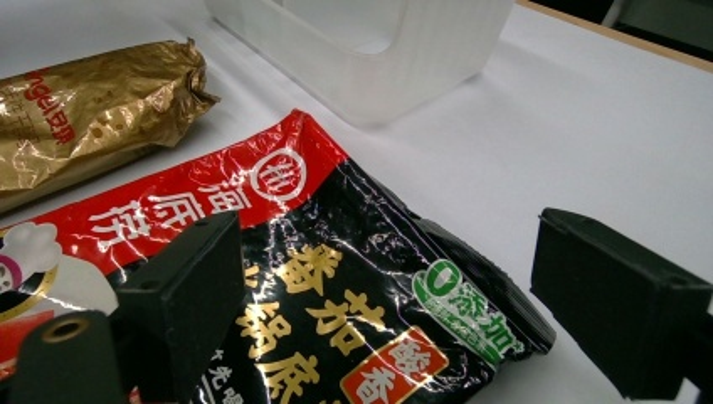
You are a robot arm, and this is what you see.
### From the camera's point of view, is the spot at (602, 76) or the spot at (512, 332) farther away? Use a full sentence.
As for the spot at (512, 332) and the spot at (602, 76), the farther away is the spot at (602, 76).

### From the camera's point of view, is the spot at (651, 221) or the spot at (538, 21) farther away? Use a full sentence.
As for the spot at (538, 21) and the spot at (651, 221), the farther away is the spot at (538, 21).

### From the camera's point of view, is the spot at (224, 22) or the spot at (370, 312) farther away? Use a full sentence.
As for the spot at (370, 312) and the spot at (224, 22), the farther away is the spot at (224, 22).

### Give the depth of the spot at (626, 68) relative to the camera. Answer in centimetres. Round it. Use a full sentence.
The spot at (626, 68) has a depth from the camera of 29 centimeters.

### How distant is the spot at (224, 22) from the spot at (538, 21) (centimetres)? Round it. Use a full sentence.
The actual distance between the spot at (538, 21) and the spot at (224, 22) is close to 29 centimeters.

### In the actual world, the spot at (602, 76) is how far from the spot at (512, 332) (centimetres)? Round it. Use a full sentence.
Between the spot at (602, 76) and the spot at (512, 332), the distance is 26 centimeters.

### If you stretched a string from the spot at (626, 68) straight to the spot at (370, 312), how long would it be (centimetres)? Round it. Use a full sentence.
The spot at (626, 68) and the spot at (370, 312) sit about 31 centimeters from each other.

